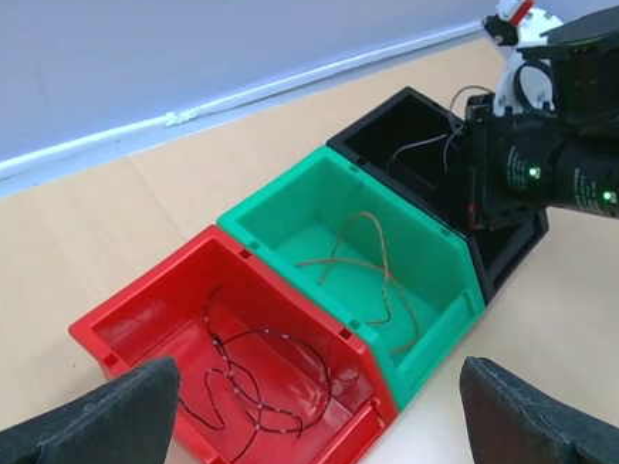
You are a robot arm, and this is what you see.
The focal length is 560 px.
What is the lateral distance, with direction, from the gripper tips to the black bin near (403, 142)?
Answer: 6.8 cm to the right
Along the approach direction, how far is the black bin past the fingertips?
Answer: 37.8 cm
